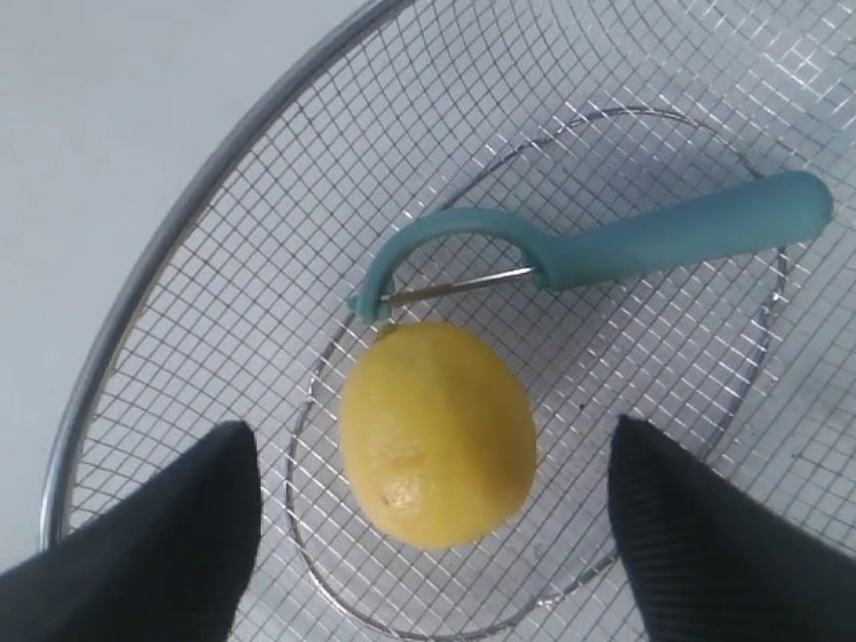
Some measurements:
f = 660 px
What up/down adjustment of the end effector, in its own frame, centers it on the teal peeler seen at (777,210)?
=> Go 2.2 cm up.
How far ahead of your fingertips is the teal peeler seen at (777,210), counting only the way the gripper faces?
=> 10.7 cm from the fingertips.
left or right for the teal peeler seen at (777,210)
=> Right.
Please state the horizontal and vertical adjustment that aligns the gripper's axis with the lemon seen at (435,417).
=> Go 0.1 cm right and 2.0 cm down.
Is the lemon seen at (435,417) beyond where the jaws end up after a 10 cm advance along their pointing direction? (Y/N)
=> N
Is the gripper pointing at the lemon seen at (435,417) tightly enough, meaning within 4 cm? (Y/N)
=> Y
